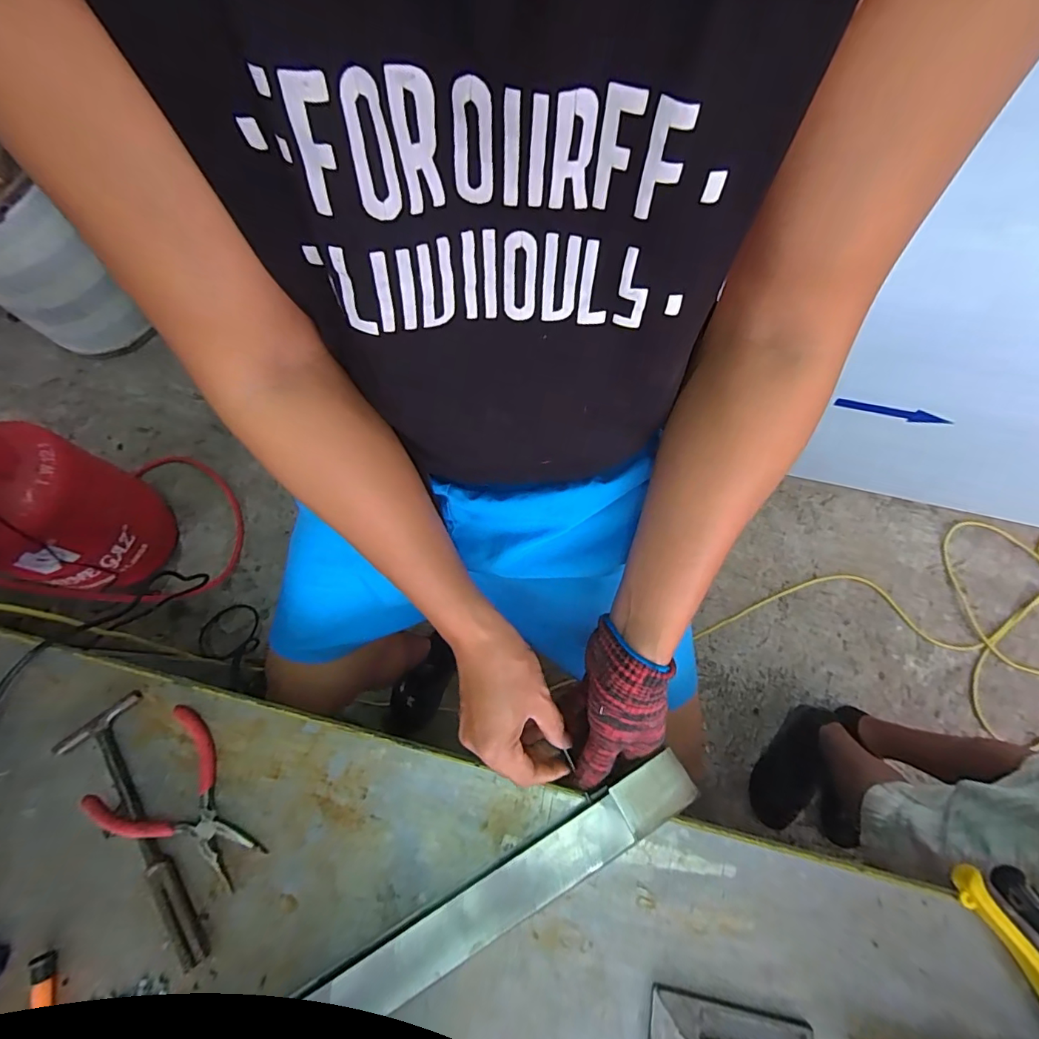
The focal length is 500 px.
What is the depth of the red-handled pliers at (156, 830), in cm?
42.4
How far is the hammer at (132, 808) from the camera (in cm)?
42.5
